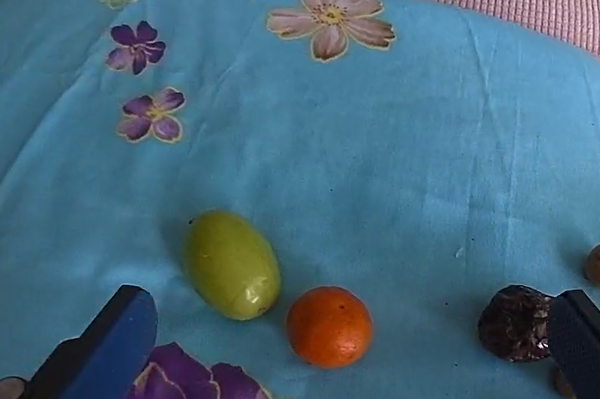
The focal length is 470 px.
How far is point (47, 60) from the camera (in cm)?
26.0
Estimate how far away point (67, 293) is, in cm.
18.3
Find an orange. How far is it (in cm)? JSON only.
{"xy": [329, 326], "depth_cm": 17.7}
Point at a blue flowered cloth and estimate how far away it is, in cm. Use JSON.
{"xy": [422, 156], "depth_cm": 25.9}
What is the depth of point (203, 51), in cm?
28.4
